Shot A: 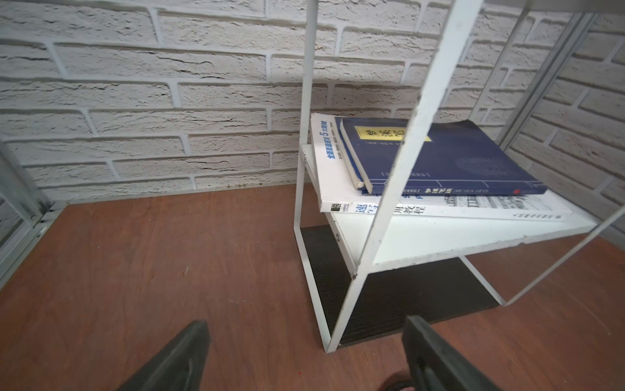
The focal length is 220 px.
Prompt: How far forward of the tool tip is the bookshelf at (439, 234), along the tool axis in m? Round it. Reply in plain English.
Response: About 0.10 m.

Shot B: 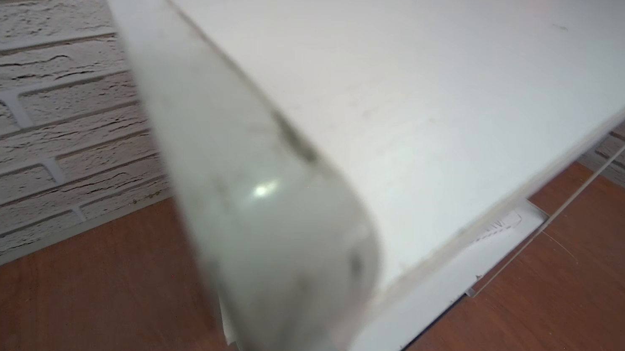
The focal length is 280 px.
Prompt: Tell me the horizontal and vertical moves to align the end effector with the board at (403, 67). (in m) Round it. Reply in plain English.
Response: It needs 0.03 m to the right and 0.07 m up.

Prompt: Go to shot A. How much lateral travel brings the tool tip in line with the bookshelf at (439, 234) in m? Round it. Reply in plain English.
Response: Maybe 0.12 m to the right.

